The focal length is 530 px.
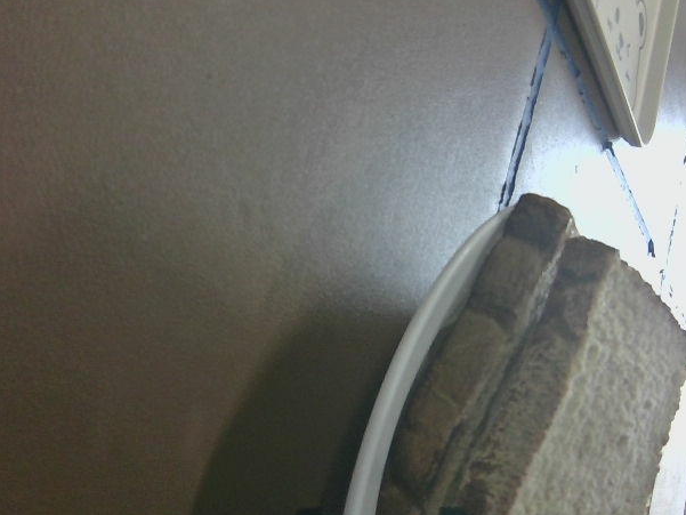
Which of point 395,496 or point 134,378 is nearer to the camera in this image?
point 134,378

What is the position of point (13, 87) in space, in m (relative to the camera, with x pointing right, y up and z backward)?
(-0.057, 0.029, -0.091)

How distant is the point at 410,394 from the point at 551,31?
0.663 ft

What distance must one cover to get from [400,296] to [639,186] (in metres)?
0.34

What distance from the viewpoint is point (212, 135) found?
0.12 m

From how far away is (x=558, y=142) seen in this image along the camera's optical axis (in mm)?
284

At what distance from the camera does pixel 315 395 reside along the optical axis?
0.516 feet

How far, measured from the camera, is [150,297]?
11.5cm

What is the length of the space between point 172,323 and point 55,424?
0.03m

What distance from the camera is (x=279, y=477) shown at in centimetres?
14.9

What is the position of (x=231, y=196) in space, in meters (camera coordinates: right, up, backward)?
(-0.027, 0.015, -0.127)

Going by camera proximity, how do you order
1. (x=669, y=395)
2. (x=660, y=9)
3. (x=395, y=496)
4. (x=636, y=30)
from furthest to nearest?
(x=660, y=9), (x=636, y=30), (x=669, y=395), (x=395, y=496)

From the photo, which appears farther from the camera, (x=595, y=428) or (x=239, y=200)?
(x=595, y=428)

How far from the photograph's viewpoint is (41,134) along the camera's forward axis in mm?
95

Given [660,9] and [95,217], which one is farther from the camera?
[660,9]

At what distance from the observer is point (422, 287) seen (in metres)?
0.20

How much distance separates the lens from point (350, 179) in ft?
0.52

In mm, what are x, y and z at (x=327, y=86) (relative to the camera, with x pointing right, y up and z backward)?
(-4, 48, -148)

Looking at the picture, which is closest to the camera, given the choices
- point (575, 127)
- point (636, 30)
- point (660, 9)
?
point (575, 127)

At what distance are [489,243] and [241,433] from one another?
0.295 feet

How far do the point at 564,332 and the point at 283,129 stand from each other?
9.9 cm

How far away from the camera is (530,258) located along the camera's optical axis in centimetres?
15.9

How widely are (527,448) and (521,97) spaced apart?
16.1cm
